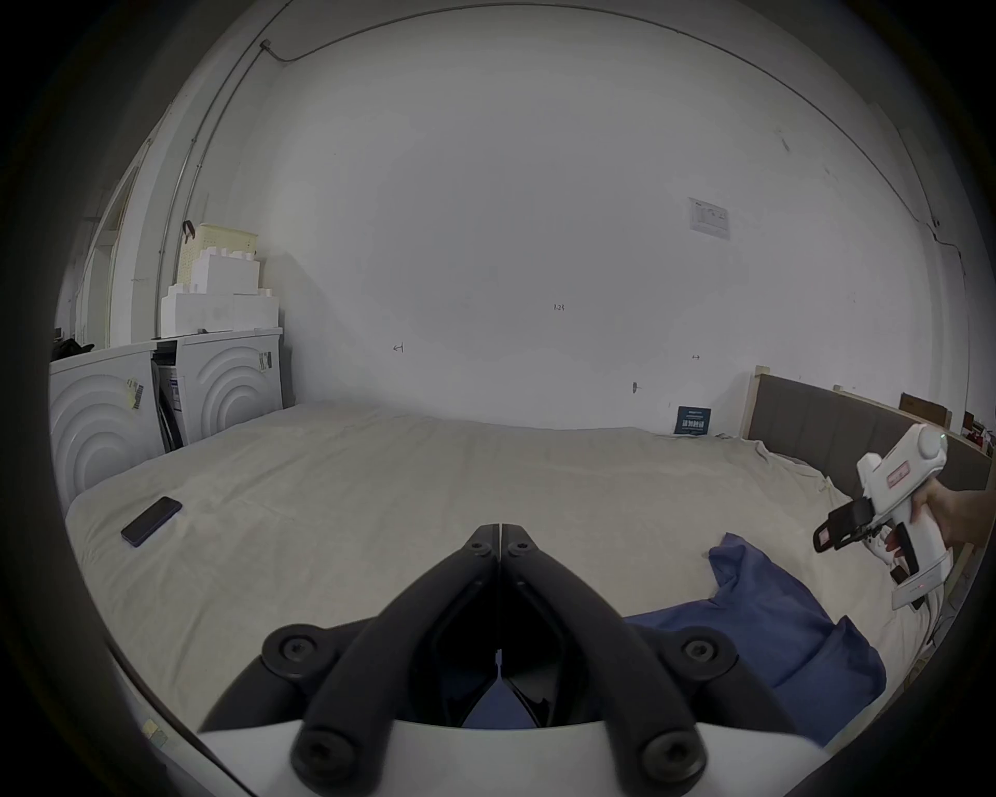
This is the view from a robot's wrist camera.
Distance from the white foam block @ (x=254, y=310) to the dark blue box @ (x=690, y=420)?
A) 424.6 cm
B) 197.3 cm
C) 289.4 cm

B

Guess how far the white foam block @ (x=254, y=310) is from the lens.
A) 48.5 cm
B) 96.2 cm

B

